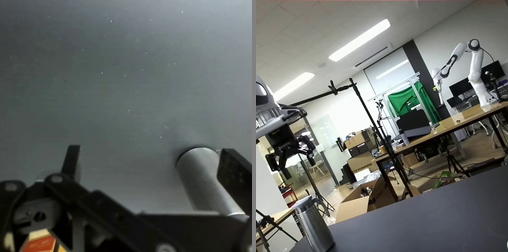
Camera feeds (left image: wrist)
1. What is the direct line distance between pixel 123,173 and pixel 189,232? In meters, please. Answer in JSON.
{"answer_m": 0.502}
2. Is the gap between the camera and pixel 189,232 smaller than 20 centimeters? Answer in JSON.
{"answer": true}
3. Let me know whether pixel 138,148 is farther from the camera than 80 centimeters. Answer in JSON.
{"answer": false}
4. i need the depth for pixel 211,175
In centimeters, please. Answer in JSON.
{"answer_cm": 48.2}
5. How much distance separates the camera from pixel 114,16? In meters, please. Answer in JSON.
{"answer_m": 0.452}
